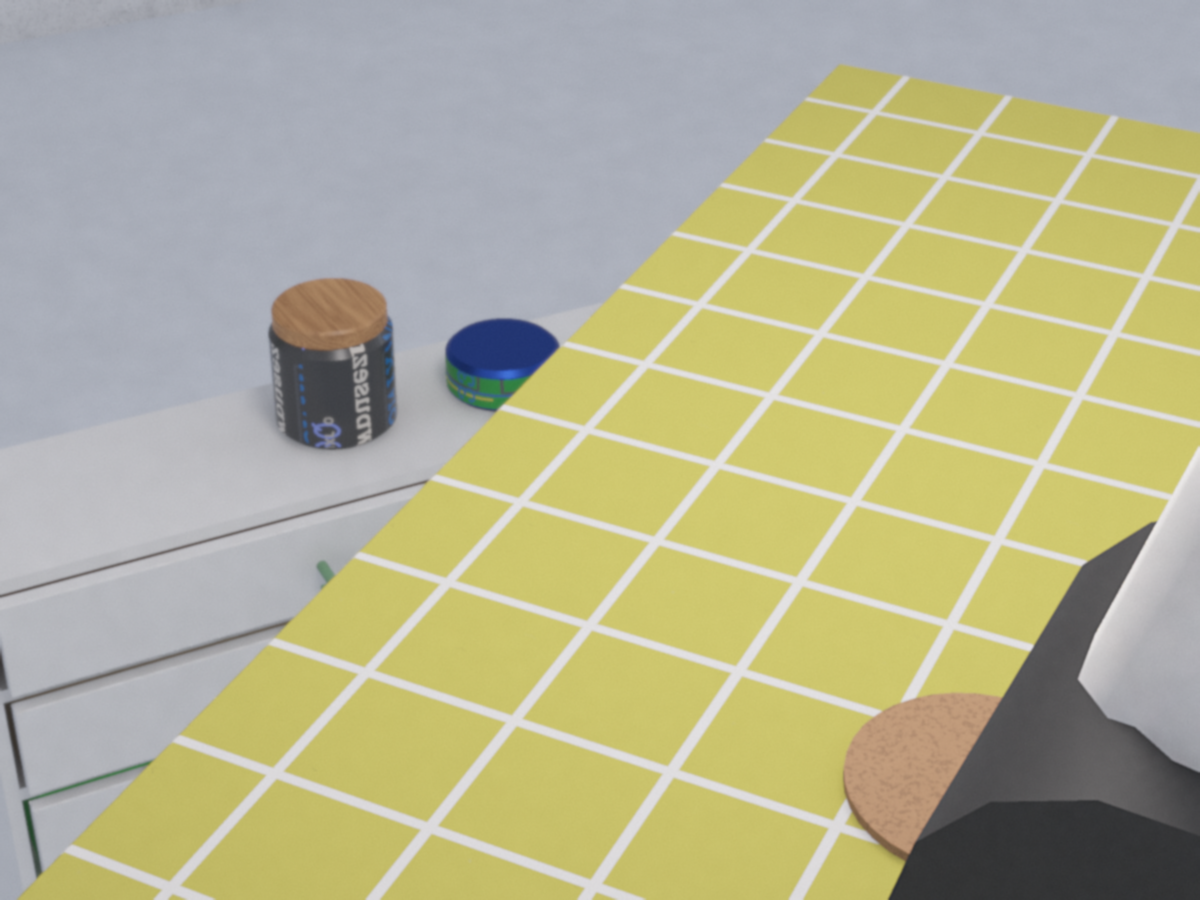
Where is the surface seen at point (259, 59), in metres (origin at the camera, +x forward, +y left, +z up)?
(3.223, 0.512, 0.587)

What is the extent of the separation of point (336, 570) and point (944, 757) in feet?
2.77

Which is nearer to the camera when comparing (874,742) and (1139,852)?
(1139,852)

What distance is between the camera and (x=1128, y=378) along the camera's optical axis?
3.005 feet

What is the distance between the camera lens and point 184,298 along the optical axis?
2611 millimetres

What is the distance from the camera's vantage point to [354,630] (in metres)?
0.77

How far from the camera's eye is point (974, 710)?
0.73 m

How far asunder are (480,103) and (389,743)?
2.46 meters

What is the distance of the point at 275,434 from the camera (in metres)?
1.54

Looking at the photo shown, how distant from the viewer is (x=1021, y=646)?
2.500ft

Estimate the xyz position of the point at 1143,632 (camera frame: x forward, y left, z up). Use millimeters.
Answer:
(450, -114, -38)

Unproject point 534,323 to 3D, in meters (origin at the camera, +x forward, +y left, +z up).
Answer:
(1.602, 0.049, 0.095)

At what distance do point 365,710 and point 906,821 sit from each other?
0.611ft

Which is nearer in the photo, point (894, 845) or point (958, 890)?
point (958, 890)

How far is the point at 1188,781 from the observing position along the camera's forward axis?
17.31 inches

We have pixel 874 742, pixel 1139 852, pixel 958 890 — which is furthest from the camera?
pixel 874 742

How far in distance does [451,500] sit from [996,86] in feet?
8.12

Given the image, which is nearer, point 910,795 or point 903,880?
point 903,880

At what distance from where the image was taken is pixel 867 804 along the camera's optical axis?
27.06 inches

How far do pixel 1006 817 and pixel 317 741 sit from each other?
1.060ft

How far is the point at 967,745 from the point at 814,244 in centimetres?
36.2

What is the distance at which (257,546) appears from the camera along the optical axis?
145.4 centimetres

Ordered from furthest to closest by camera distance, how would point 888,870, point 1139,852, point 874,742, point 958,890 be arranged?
1. point 874,742
2. point 888,870
3. point 958,890
4. point 1139,852
